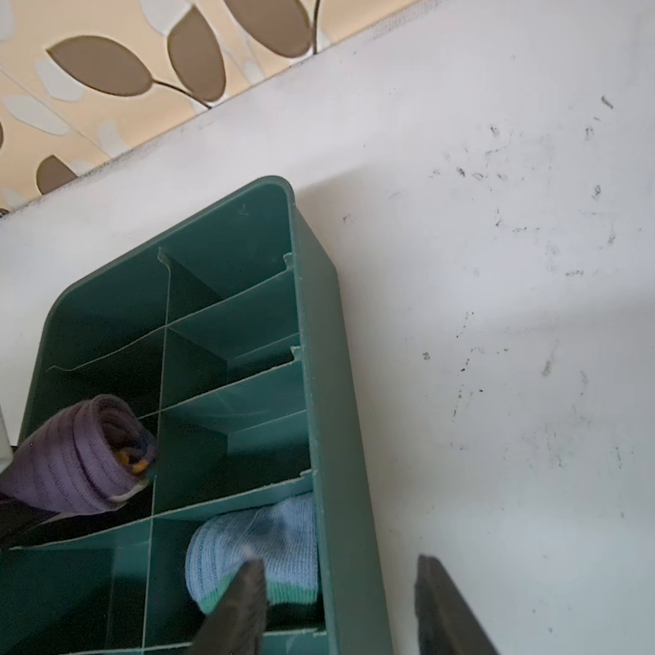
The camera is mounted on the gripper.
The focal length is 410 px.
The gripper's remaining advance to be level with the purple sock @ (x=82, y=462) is 10.0 centimetres.
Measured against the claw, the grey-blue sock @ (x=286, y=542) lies left.
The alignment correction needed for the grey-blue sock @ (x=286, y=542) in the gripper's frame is 2.4 centimetres left and 8.5 centimetres down.
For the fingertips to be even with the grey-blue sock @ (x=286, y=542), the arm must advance 8.0 centimetres.
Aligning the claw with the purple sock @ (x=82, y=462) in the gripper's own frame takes 12.8 centimetres left and 5.3 centimetres down.
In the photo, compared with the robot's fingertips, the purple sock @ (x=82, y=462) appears higher.
